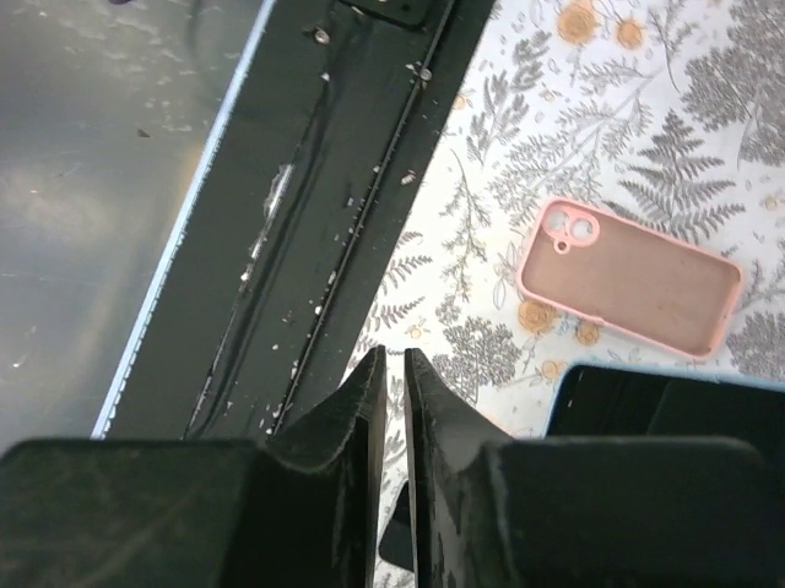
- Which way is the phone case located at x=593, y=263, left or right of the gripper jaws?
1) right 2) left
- 1)
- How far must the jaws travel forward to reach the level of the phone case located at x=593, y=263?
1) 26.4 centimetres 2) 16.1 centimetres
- 2)
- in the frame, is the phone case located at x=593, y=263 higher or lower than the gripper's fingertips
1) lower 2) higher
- 2)
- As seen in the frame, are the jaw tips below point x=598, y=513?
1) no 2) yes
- 1)
